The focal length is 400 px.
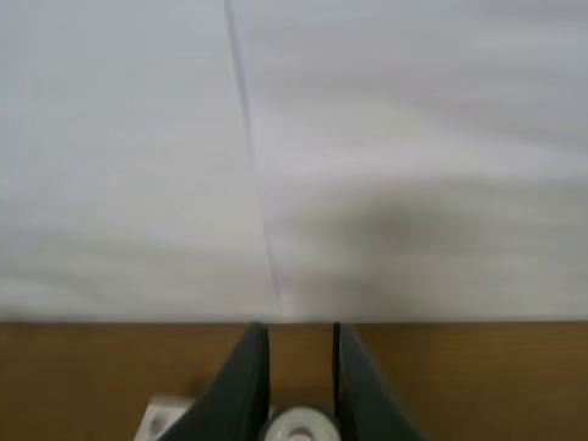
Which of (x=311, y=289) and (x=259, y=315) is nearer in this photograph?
(x=311, y=289)

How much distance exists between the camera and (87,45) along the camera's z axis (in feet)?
0.89

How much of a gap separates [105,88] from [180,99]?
0.05 metres

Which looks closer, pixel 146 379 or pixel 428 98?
pixel 428 98

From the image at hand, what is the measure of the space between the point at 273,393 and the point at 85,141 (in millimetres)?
303

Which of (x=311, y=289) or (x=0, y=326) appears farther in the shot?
(x=0, y=326)

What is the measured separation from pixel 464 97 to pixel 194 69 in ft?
0.62

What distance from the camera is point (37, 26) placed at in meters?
0.26

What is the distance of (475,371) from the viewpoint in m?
0.42

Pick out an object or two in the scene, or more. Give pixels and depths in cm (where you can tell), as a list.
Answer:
- white rack [162, 420]: 32.9 cm
- test tube [301, 430]
- wooden table [523, 380]: 40.6 cm
- plain white wall [463, 146]: 30.5 cm

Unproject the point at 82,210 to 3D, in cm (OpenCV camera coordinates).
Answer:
(-20.0, -1.0, 38.1)

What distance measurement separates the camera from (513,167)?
315 mm

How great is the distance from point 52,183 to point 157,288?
0.17 meters

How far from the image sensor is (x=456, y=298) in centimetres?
44.3

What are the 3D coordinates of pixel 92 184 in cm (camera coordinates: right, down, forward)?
(-17.9, -3.2, 35.7)

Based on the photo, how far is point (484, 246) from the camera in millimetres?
382

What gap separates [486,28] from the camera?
9.61 inches

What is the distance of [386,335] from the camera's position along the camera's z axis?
457 mm
